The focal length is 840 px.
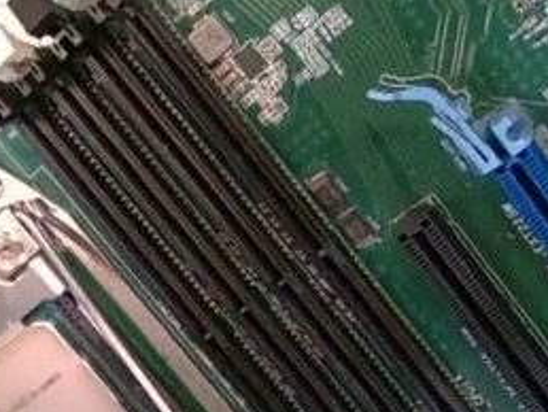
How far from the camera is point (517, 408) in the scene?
0.569ft

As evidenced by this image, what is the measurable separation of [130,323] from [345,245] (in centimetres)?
5.0

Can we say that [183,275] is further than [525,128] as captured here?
Yes

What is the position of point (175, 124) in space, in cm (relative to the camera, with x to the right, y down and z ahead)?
(-2.0, -1.6, 16.7)

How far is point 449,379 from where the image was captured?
0.566 ft

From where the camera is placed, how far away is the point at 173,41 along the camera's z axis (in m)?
0.162

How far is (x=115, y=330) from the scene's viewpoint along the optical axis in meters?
0.181

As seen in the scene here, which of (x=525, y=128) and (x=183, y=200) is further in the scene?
(x=183, y=200)

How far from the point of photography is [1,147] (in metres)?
0.179

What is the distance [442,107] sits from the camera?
0.145 meters

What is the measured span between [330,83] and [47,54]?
55mm

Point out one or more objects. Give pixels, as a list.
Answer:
- motherboard [425, 111]

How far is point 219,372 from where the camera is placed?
0.178 meters

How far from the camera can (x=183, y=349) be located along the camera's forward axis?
18.0cm

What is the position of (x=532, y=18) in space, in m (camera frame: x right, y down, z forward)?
(0.045, -0.032, 0.155)

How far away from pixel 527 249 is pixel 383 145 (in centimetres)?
3.4
